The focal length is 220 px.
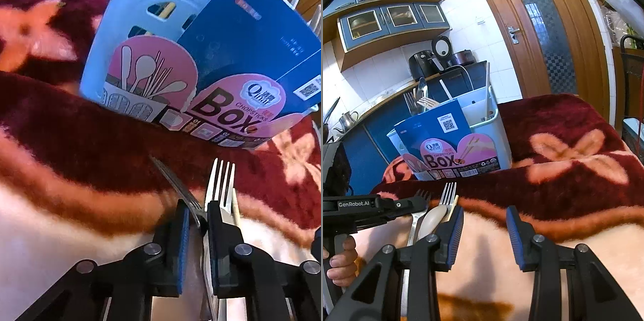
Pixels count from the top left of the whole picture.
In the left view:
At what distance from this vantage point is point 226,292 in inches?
2.57

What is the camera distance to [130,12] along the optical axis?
8.8 cm

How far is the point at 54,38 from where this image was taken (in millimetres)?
146

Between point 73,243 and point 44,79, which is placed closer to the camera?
point 73,243

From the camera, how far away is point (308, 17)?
3.005 ft

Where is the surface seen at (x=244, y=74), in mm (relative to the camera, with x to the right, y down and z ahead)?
(46, -48, 109)

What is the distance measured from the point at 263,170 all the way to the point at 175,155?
0.10 meters

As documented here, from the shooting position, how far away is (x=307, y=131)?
1.015 ft

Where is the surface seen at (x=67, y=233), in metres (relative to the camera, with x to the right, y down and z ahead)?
(-0.049, 0.037, 0.101)

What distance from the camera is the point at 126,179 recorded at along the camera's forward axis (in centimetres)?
12.9

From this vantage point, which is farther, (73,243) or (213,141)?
(213,141)

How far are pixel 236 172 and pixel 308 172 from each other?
0.15 m

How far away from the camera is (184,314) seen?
0.351 feet

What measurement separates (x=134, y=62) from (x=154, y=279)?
0.10 m

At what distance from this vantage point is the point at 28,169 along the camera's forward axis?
4.06 inches

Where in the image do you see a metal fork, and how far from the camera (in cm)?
(175,181), 13.9 cm

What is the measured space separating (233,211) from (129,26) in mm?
139

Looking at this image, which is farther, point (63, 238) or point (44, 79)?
point (44, 79)
